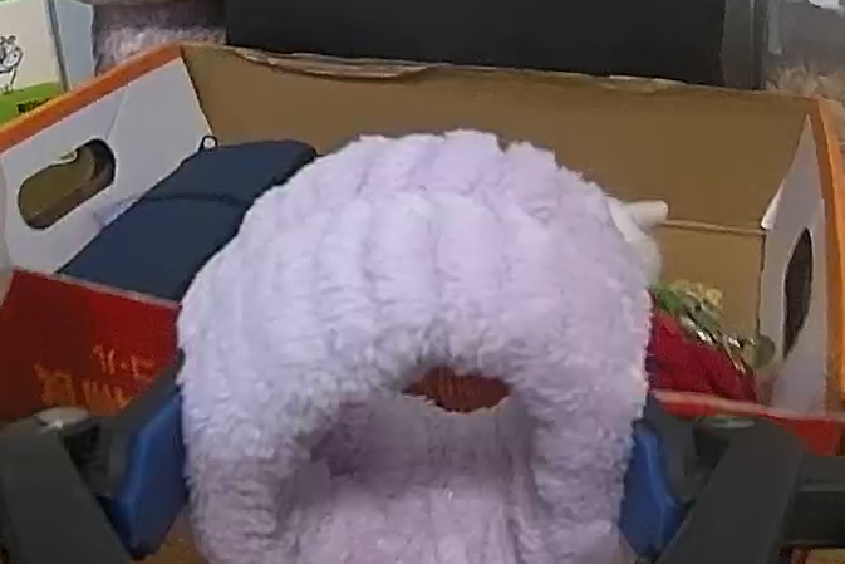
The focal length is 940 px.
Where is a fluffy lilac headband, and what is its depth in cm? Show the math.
Pixel: (348, 500)
Endpoints: (182, 379), (645, 383)
Span in pixels = √((645 − 182)² + (383 − 379)²) = 463 px
Real span ≈ 5.6 cm
Distance = focal length × real span ÷ span in pixels = 940 × 5.6 ÷ 463 = 11.4 cm
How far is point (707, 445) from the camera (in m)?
0.096
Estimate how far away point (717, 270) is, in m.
0.382
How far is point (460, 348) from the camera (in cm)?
10.1
